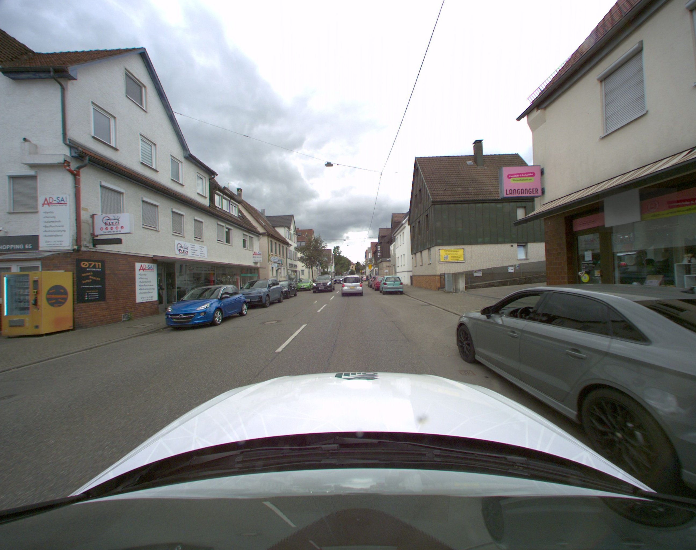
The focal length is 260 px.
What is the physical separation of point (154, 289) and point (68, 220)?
4.28 m

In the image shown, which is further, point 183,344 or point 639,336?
point 183,344

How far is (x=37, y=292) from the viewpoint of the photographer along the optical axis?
778 centimetres

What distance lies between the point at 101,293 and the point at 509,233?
24214mm

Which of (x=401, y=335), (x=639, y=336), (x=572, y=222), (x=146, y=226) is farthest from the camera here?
(x=146, y=226)

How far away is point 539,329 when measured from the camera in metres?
2.80

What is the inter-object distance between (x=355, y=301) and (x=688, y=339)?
47.8ft

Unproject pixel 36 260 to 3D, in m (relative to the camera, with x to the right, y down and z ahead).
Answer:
(-10.66, -0.42, 8.79)

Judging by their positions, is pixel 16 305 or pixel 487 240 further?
pixel 487 240

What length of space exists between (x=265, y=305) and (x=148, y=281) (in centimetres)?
542

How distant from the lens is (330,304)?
14.8 m

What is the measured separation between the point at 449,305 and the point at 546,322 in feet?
32.5

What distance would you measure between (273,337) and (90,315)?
24.7ft

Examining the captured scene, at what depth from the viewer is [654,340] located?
1.87 m

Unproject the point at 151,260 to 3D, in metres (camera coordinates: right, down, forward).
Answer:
(-9.35, -0.62, 12.11)

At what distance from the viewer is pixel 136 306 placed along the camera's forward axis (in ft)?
36.7

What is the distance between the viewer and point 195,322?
348 inches

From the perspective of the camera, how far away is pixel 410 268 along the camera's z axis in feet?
102

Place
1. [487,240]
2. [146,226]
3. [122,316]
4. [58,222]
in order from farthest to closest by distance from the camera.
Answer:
[487,240]
[146,226]
[122,316]
[58,222]

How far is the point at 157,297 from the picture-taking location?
12408mm

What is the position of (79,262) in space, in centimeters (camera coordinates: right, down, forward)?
(-934, -36, 891)

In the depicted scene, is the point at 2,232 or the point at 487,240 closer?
the point at 2,232

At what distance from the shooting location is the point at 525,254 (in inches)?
810
